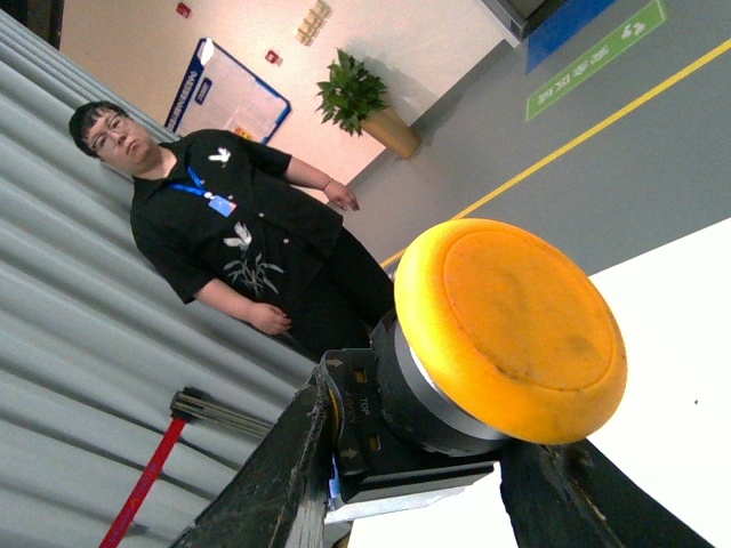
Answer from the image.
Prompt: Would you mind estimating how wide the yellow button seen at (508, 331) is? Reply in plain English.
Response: The estimated width of the yellow button seen at (508, 331) is 40 mm.

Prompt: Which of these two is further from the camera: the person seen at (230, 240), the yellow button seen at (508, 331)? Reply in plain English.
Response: Looking at the person seen at (230, 240) and the yellow button seen at (508, 331), the one further back is the person.

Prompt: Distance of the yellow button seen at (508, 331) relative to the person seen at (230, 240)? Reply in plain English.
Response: The segment joining the person seen at (230, 240) and the yellow button seen at (508, 331) has a length of 1268 mm.

